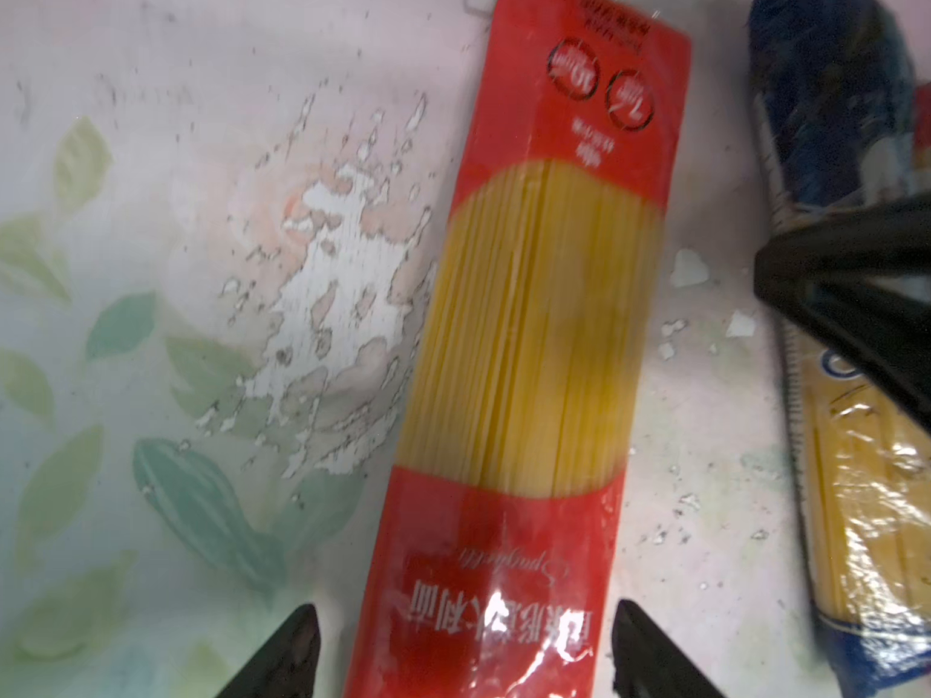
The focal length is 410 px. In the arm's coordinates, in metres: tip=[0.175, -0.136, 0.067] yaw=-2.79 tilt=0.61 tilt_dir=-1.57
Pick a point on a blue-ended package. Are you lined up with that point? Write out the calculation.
Blue-ended package: pixel (911, 614)
Spot straight below the gripper: (443, 565)
Offset right in the image ≈ 0.188 m
Offset up in the image ≈ -0.031 m
Image right, in the arm's axes = (cos(yaw), sin(yaw)) = (cos(-2.79), sin(-2.79)) = (-0.939, -0.344)
Image up, in the arm's axes = (-sin(yaw), cos(yaw)) = (0.344, -0.939)
Move = offset right × image right + offset up × image up = 0.188 × (-0.939, -0.344) + (-0.031) × (0.344, -0.939) = (-0.187, -0.036) m
New position = tip + move = (0.175, -0.136) + (-0.187, -0.036) = (-0.012, -0.172) m
Length of the move = √((-0.187)² + (-0.036)²) = 0.190 m
Lined up (within 0.02 m)? 0.190 ≥ 0.02, so no
